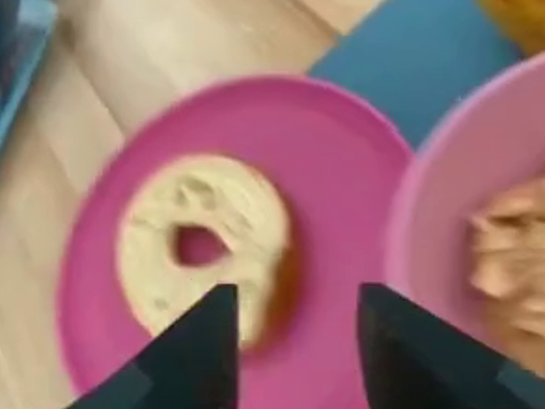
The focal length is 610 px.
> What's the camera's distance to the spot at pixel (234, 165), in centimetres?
Its depth is about 30.0 cm.
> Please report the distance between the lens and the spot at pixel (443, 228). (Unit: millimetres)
The spot at pixel (443, 228) sits about 224 mm away.
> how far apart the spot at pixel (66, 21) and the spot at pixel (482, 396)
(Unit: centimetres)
Roughly 45.1 cm in a straight line.
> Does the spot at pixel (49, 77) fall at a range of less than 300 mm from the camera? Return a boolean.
False
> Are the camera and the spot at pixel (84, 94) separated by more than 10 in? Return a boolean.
True
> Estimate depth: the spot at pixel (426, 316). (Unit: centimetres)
Approximately 9.1 cm.
